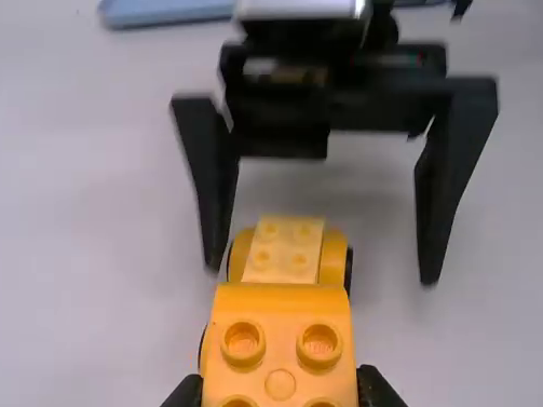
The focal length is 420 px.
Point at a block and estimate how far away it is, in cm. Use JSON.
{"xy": [282, 383], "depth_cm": 8.6}
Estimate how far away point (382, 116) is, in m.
0.19
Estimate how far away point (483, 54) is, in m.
0.35
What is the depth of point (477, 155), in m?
0.17
